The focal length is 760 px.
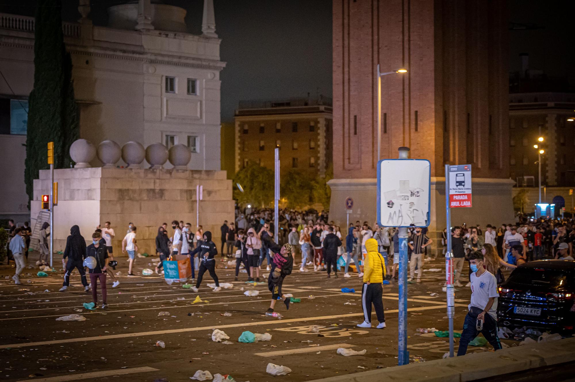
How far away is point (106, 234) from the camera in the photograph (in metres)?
26.6

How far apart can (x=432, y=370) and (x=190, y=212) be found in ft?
90.4

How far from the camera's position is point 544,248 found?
121ft

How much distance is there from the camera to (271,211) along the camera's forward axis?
2328 inches

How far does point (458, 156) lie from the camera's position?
41250 mm

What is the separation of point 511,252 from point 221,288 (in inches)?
331

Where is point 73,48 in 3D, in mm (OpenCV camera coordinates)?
(-13801, -9182, 49156)

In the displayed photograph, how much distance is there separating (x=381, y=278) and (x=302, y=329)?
72.6 inches

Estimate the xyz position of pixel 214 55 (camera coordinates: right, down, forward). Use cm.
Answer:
(-538, -996, 5591)

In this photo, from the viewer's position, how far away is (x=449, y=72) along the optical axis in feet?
135

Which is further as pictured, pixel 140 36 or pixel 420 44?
pixel 140 36

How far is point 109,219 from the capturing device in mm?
33188

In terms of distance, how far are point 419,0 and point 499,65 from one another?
6.91m

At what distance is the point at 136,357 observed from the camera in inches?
455

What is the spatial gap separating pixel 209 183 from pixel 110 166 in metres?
4.94

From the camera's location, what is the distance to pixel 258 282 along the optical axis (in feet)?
77.5

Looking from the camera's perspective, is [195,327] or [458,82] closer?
[195,327]

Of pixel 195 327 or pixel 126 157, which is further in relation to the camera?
pixel 126 157

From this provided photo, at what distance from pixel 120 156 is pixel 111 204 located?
4.31m

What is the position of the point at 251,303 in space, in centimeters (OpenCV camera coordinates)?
(-86, 271, 1842)

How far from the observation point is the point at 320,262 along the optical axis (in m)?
28.9

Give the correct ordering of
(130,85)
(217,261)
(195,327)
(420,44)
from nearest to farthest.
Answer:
1. (195,327)
2. (217,261)
3. (420,44)
4. (130,85)

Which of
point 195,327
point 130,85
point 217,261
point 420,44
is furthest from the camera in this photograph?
point 130,85
